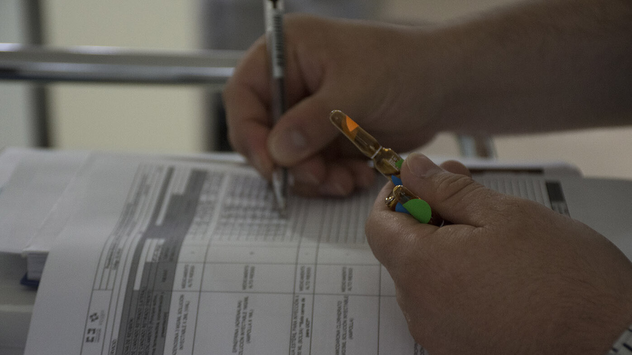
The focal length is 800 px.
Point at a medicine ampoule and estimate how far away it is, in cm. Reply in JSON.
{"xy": [369, 146], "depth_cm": 35.9}
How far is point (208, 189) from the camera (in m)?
0.435
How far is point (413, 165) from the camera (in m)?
0.349
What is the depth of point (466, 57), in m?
0.439
